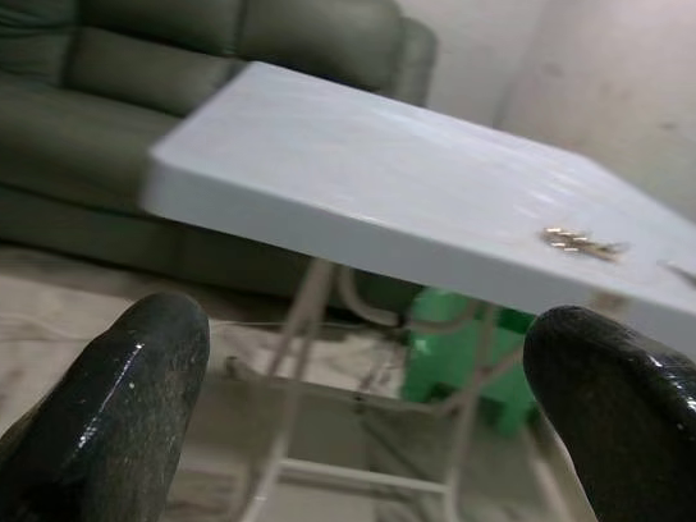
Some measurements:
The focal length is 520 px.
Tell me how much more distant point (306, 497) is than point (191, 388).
86.0 cm.

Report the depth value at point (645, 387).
7.0 cm.

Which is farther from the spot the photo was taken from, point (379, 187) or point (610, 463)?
Point (379, 187).

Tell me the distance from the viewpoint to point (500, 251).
41.0 cm.

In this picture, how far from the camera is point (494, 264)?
40.2 cm.

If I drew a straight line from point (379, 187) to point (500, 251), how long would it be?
15.9 cm.

